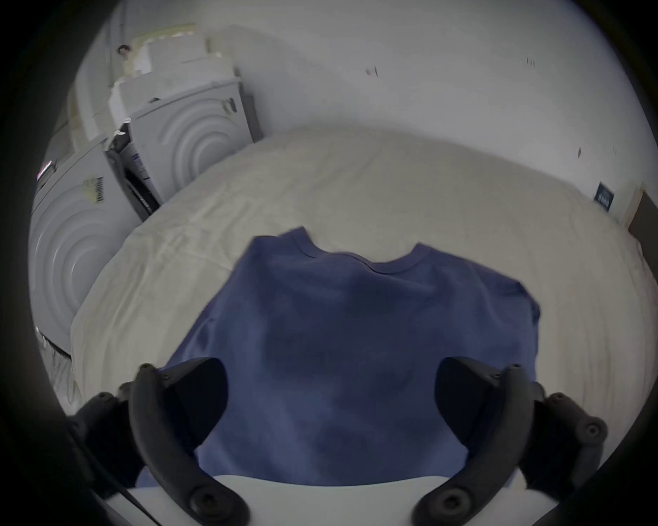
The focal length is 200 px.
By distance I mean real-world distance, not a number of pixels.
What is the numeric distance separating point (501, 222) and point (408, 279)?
0.743 ft

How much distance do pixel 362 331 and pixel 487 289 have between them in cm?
13.7

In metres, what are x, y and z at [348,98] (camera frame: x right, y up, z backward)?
(0.080, 0.694, -0.647)

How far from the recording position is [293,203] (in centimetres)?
31.5

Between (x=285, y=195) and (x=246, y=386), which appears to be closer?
(x=246, y=386)

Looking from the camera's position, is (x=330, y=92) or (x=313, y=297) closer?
(x=313, y=297)

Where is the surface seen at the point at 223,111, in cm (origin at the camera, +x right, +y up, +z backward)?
(-45.7, 65.3, -61.9)

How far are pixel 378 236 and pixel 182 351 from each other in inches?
10.31

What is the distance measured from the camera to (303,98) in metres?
0.707

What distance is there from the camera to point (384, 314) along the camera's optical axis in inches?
6.49

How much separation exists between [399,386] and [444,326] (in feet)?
0.203

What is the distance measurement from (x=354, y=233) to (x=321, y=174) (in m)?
0.198

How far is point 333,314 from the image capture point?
0.555 ft

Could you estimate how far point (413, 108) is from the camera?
0.581 meters

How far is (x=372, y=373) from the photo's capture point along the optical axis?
13.5cm

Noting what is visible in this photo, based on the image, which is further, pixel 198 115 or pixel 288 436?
pixel 198 115

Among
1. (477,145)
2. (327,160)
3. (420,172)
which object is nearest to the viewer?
(420,172)

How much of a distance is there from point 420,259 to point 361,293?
0.080 metres

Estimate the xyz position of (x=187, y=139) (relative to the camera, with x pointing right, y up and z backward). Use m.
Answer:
(-0.532, 0.462, -0.524)

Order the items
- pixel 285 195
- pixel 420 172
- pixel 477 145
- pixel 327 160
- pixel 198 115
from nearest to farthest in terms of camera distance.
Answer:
pixel 285 195 < pixel 420 172 < pixel 327 160 < pixel 198 115 < pixel 477 145

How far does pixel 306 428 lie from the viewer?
0.116 m

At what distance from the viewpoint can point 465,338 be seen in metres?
0.128

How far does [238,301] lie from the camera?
0.181 meters
